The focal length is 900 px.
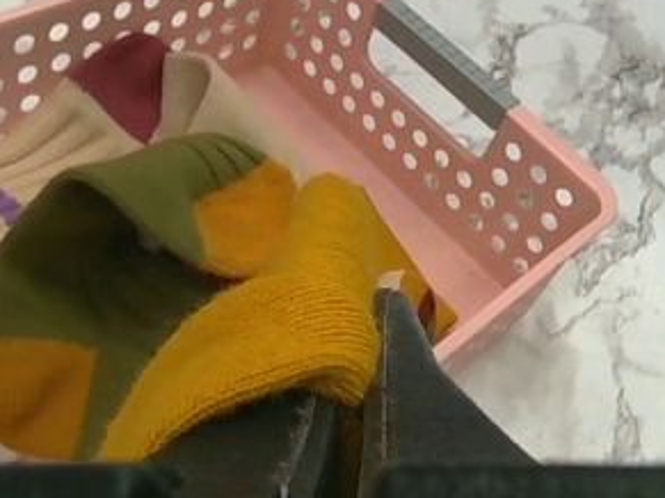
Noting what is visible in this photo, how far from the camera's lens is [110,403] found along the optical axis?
1.037 ft

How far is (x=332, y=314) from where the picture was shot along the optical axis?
10.2cm

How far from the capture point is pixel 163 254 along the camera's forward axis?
1.067 feet

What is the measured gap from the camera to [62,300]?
0.321 meters

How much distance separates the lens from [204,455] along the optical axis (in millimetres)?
84

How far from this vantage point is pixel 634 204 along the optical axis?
0.474m

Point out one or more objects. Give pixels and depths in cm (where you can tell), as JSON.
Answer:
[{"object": "pink basket", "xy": [469, 108]}, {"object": "mustard yellow sock", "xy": [243, 327], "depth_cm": 9.9}]

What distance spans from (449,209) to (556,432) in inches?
4.43

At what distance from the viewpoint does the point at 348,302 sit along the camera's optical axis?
0.107 m

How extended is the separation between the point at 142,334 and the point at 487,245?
0.166 m

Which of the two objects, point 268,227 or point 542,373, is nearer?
point 268,227

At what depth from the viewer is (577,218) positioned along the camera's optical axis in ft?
1.194

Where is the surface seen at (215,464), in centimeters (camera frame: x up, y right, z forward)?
(-1.9, -1.0, 8.1)

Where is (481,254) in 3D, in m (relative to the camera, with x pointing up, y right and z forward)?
(-0.002, 0.070, 0.417)

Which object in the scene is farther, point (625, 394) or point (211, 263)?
point (625, 394)

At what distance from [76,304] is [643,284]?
27.2 centimetres

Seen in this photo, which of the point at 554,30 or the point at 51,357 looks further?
the point at 554,30

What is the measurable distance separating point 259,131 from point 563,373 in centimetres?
17.2
